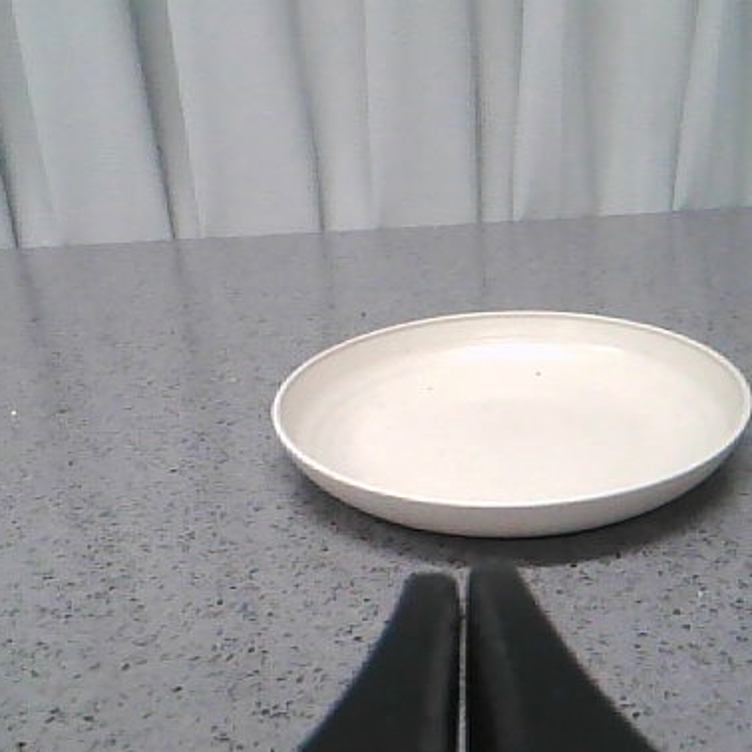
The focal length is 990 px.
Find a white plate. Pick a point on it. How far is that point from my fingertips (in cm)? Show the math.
Where the fingertips would meet: at (458, 635), depth ≈ 12.0 cm
White plate: at (524, 420), depth ≈ 43.8 cm
Ahead = object depth - fingertip depth = 43.8 - 12.0 = 31.8 cm
Right of the fingertips ≈ 3.0 cm
Down from the fingertips ≈ -1.6 cm
Distance = √(ahead² + right² + down²) = √(31.8² + 3.0² + (-1.6)²) = 32.0 cm
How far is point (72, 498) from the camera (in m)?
0.406
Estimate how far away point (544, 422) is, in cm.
43.5
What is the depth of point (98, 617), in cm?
32.9
